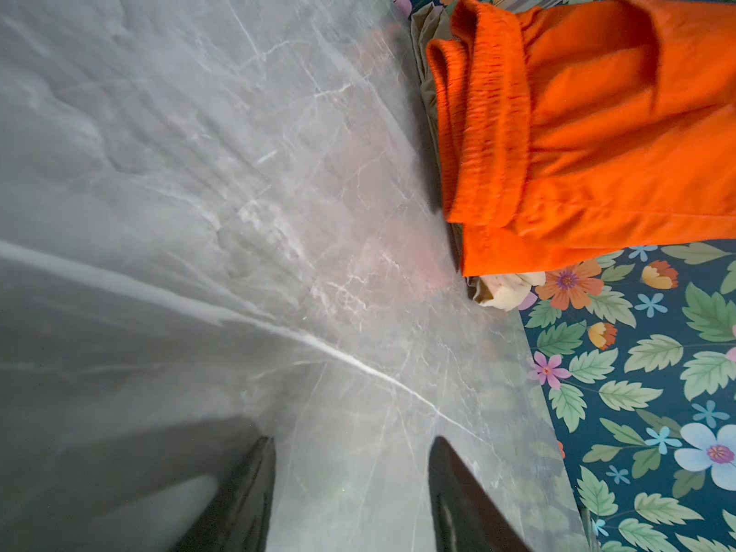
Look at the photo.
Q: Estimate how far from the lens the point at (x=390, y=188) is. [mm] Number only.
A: 212
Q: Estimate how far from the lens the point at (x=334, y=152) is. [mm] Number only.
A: 169
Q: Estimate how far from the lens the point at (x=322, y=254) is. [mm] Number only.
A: 142
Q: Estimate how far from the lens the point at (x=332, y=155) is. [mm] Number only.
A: 168
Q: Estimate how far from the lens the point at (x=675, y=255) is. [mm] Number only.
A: 431
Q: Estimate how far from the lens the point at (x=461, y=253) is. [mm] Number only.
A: 292
